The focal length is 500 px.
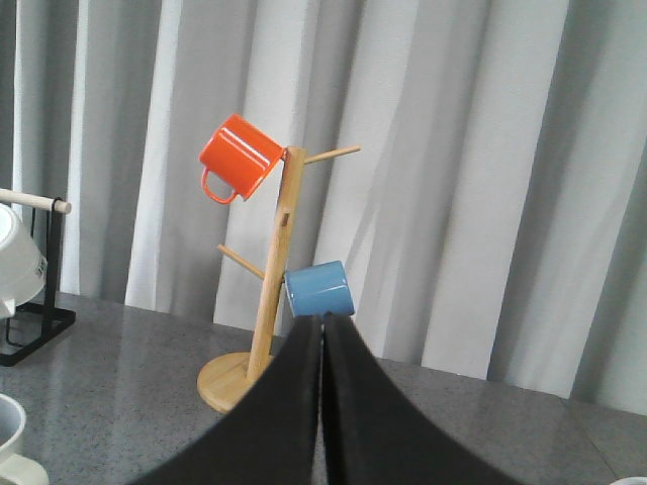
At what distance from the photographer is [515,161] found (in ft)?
2.11

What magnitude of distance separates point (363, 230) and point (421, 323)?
0.17m

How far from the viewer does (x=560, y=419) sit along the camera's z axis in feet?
2.16

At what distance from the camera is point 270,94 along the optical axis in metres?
0.66

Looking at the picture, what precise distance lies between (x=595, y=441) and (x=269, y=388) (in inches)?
27.14

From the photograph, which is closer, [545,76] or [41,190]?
[545,76]

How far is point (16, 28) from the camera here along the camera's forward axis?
26.00 inches

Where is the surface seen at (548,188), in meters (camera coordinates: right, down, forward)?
(0.306, -0.057, 0.673)

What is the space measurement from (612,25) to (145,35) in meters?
0.61

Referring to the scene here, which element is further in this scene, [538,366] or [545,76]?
[538,366]

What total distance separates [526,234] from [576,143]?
0.13 metres

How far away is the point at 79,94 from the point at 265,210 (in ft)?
0.95

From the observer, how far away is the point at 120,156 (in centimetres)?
73.5

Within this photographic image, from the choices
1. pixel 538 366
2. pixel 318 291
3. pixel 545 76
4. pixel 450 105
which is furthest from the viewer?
pixel 538 366

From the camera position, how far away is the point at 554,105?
2.144 ft

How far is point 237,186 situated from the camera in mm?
535

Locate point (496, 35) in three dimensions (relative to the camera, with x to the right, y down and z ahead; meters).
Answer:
(0.221, -0.243, 0.627)

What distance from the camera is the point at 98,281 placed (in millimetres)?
772

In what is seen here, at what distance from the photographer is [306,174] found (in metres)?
0.72

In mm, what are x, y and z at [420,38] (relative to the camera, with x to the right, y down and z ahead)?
(125, -240, 628)

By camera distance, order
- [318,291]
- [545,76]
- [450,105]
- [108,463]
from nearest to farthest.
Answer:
[108,463] → [318,291] → [545,76] → [450,105]

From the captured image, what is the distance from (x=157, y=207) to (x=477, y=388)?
0.52m

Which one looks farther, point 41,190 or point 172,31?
point 41,190
